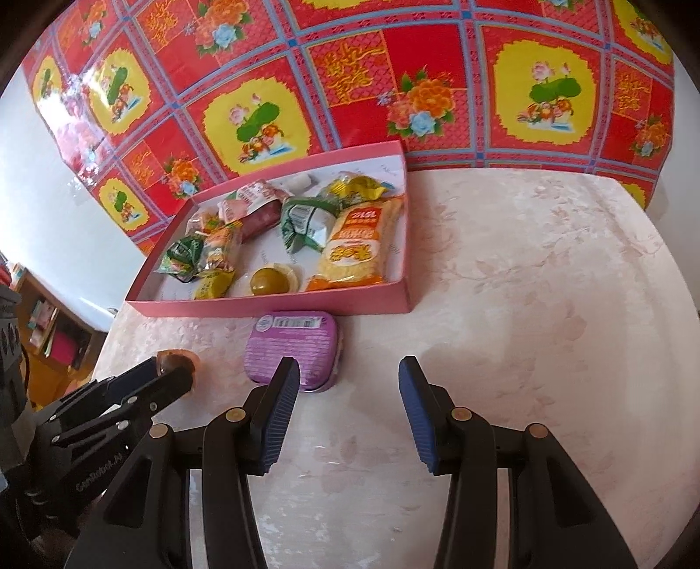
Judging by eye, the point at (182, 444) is 63 mm from the camera.
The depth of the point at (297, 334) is 148 mm.
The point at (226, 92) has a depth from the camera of 186 mm.
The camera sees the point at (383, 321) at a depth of 157 mm.
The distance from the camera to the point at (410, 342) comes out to 145 mm.
